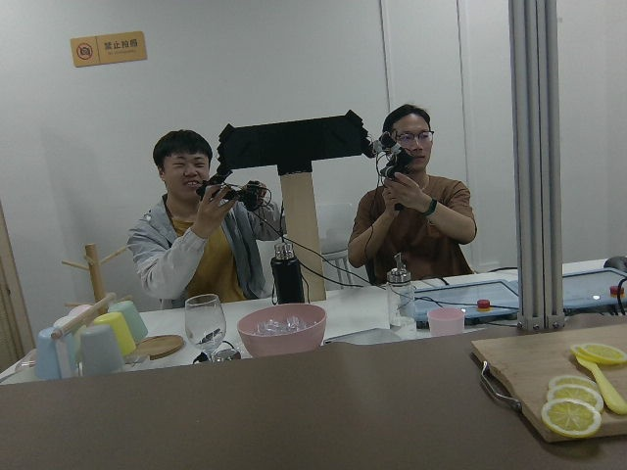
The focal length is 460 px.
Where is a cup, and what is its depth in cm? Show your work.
Pixel: (445, 320)
Endpoints: (429, 323), (464, 319)
Span in pixels = √((464 - 429)² + (323 - 319)²) = 35 px
Actual span ≈ 6.9 cm
Distance from the camera = focal length × actual span / span in pixels = 460 × 6.9 / 35 = 90.7 cm
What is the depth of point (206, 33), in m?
2.512
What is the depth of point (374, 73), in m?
2.595
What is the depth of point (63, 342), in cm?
84.8
